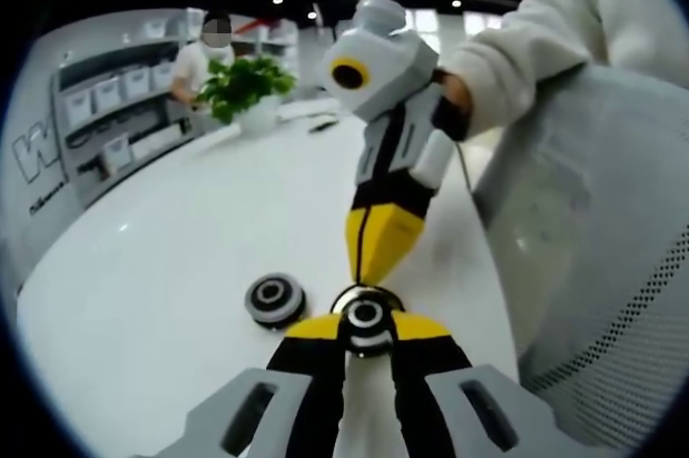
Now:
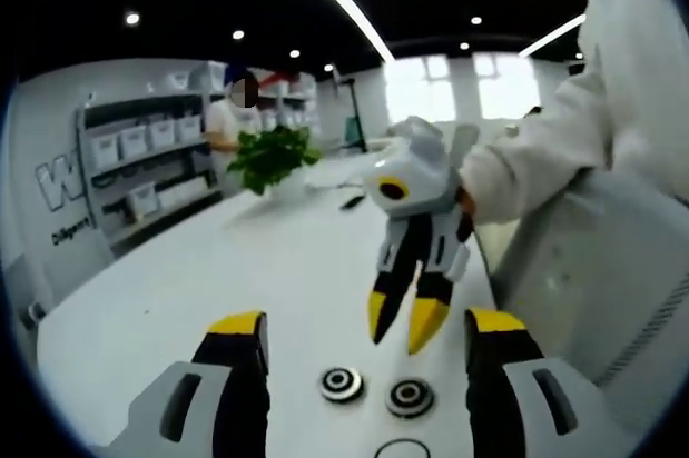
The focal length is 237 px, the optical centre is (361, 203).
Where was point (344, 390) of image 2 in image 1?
[276, 309]
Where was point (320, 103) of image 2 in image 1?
[301, 50]
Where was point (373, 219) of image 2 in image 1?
[346, 137]
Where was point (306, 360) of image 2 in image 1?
[243, 273]
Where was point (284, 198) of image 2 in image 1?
[254, 129]
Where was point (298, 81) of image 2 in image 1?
[279, 27]
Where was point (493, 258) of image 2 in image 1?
[476, 172]
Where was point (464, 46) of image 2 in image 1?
[456, 3]
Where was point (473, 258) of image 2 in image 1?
[454, 172]
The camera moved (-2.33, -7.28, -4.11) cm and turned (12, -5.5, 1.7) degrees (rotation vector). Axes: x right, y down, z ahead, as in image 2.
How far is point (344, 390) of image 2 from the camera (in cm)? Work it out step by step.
Same point in image 1: (276, 309)
Lens distortion: too large to triangulate
Depth ≈ 16.3 cm
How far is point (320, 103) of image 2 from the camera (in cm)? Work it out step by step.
Same point in image 1: (301, 50)
Lens distortion: too large to triangulate
Depth ≈ 490.9 cm
